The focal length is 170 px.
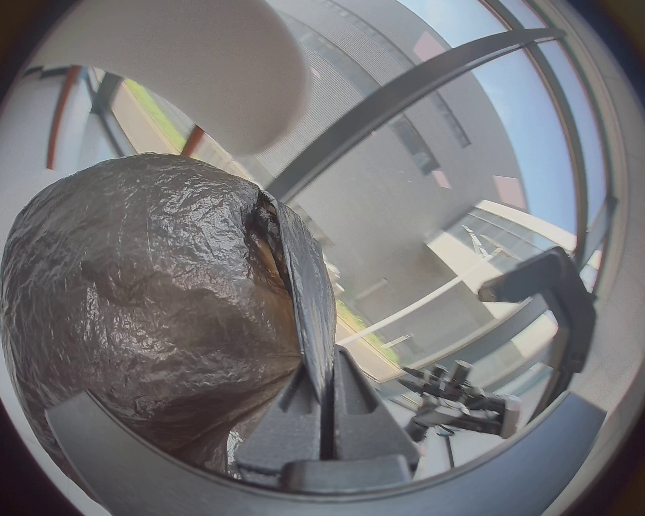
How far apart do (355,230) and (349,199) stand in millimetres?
130

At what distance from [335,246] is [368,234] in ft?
0.481

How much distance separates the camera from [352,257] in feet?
2.464

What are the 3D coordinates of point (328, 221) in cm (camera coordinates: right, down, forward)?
(2.4, -14.4, 67.9)

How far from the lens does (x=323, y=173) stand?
1.993 ft

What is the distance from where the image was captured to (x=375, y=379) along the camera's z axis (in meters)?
1.226

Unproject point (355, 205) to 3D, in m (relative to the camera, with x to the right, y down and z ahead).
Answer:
(0.128, -0.203, 0.657)

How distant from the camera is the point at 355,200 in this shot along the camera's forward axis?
25.66 inches

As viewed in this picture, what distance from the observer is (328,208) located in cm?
65.4

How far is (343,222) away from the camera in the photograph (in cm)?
67.8

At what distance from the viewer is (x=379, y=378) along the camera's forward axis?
4.007 feet

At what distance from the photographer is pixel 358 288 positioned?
0.841 metres

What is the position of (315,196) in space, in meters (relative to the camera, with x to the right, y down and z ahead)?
(-0.025, -0.232, 0.633)

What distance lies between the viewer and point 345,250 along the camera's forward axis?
735 millimetres
